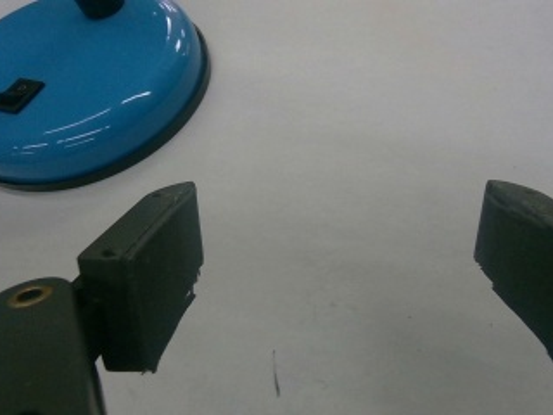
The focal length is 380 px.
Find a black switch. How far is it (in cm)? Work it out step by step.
Pixel: (14, 99)
Edge pixels: (1, 110), (30, 80)
Span in pixels = √((30 − 1)² + (110 − 80)²) = 42 px
Real span ≈ 1.9 cm
Distance from the camera = focal length × real span ÷ span in pixels = 380 × 1.9 ÷ 42 = 17.2 cm
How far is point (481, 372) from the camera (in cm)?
12.2
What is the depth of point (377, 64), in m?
0.20
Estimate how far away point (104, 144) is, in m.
0.17
